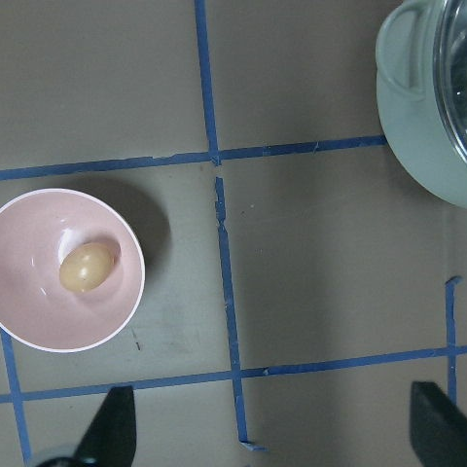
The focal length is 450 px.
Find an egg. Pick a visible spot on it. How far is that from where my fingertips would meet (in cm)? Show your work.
Where the fingertips would meet: pixel (269, 396), depth ≈ 16.0 cm
Egg: pixel (86, 268), depth ≈ 42.7 cm
Ahead = object depth - fingertip depth = 42.7 - 16.0 = 26.7 cm
Right of the fingertips ≈ -15.4 cm
Down from the fingertips ≈ -2.5 cm
Distance = √(ahead² + right² + down²) = √(26.7² + (-15.4)² + (-2.5)²) = 30.9 cm
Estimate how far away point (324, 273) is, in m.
0.48
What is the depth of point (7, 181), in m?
0.45
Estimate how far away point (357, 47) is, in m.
0.45
